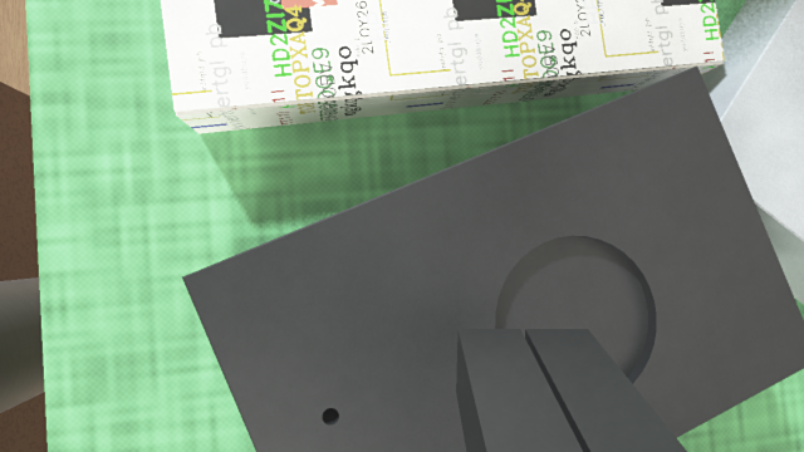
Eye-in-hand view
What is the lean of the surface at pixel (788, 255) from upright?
0 degrees
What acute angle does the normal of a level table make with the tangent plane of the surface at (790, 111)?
90 degrees
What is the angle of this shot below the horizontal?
82 degrees
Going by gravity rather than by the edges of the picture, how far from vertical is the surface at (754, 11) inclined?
0 degrees
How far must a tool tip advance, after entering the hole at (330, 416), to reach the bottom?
0.7 cm
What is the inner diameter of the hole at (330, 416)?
0.5 cm
